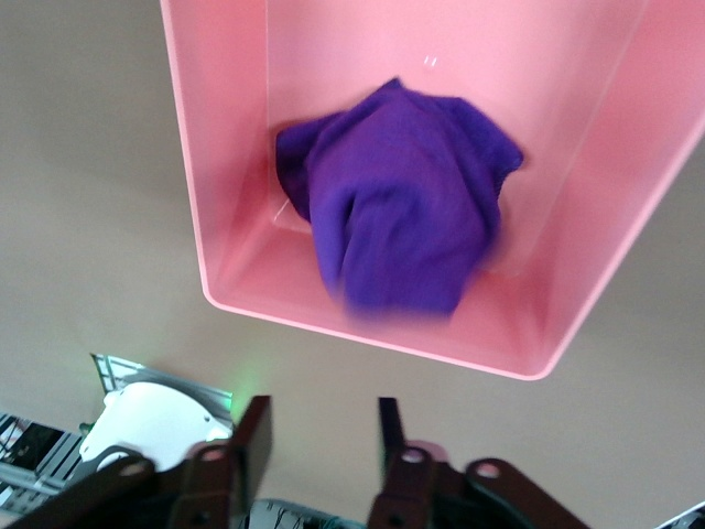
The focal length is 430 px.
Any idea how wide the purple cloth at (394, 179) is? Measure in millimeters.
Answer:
152 mm
